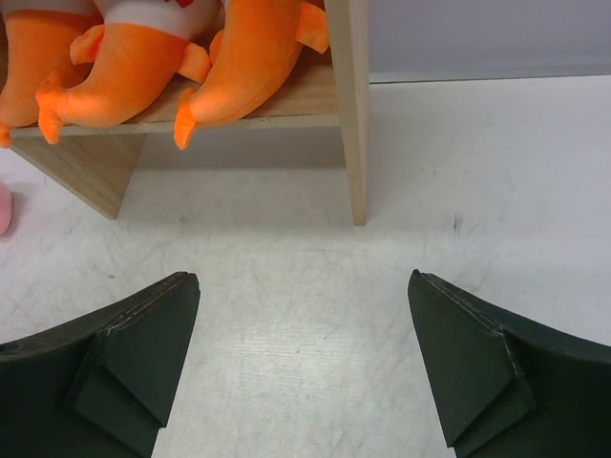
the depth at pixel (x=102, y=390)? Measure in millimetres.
81

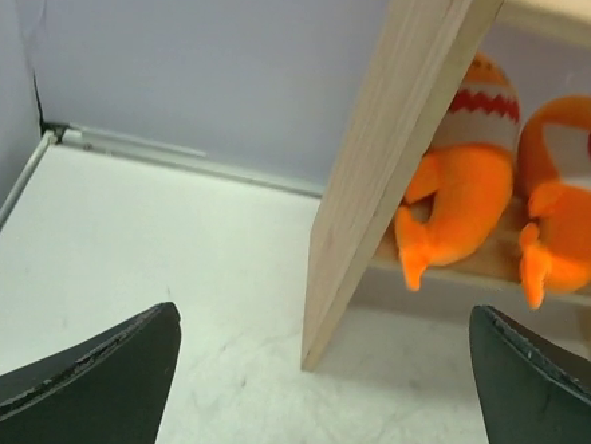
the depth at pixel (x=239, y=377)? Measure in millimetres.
549

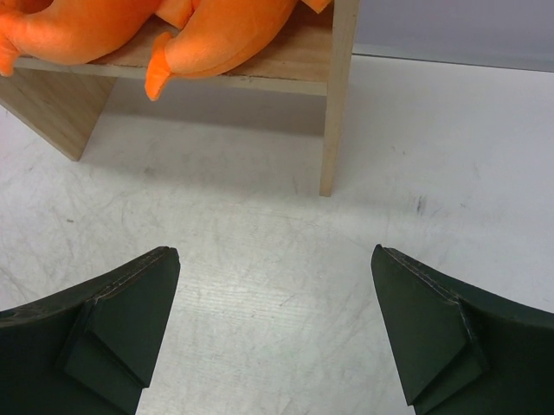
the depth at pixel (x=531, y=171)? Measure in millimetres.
450

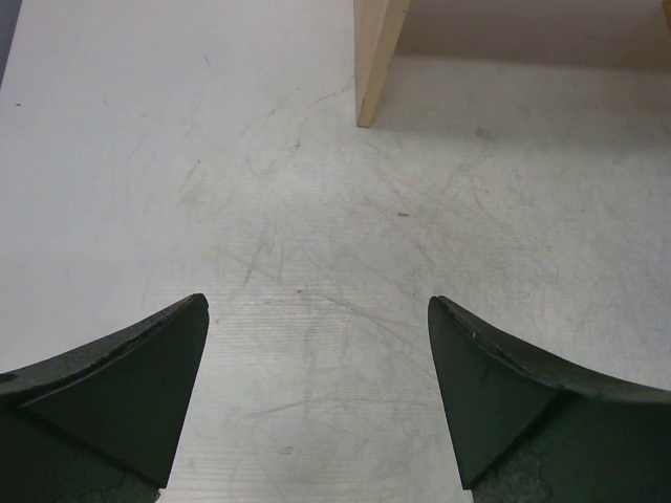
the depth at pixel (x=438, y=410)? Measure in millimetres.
349

